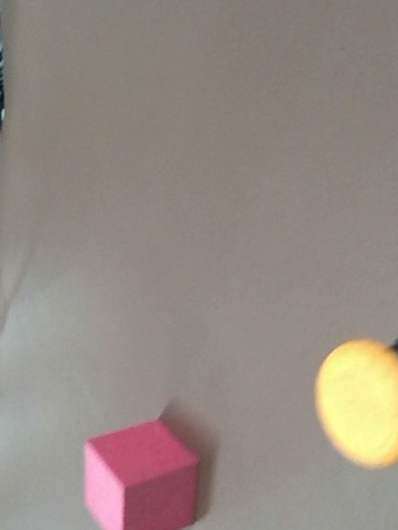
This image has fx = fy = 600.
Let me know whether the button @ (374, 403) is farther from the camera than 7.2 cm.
yep

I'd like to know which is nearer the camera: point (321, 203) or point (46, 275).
point (321, 203)

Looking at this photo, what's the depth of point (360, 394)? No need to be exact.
17 cm

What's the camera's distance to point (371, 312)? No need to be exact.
26 cm

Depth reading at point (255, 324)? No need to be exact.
33 cm

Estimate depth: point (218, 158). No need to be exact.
34 cm

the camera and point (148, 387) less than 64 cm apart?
yep

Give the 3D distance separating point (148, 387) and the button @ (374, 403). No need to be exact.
31 cm

